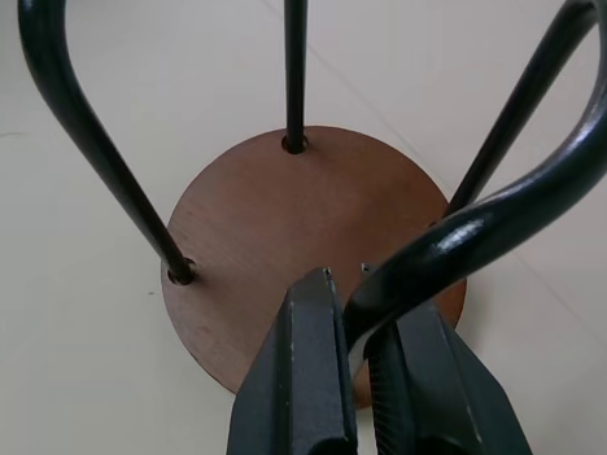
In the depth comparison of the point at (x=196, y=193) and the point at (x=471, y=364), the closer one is the point at (x=471, y=364).
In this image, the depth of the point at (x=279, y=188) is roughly 182 millimeters.
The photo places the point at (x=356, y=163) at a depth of 193 millimeters.
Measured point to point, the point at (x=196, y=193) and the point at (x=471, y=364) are 131 millimeters apart.
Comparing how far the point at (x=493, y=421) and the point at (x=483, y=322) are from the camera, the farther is the point at (x=483, y=322).
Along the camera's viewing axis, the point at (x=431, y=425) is 62 millimeters out.
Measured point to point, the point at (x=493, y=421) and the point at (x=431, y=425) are 8 millimeters apart.
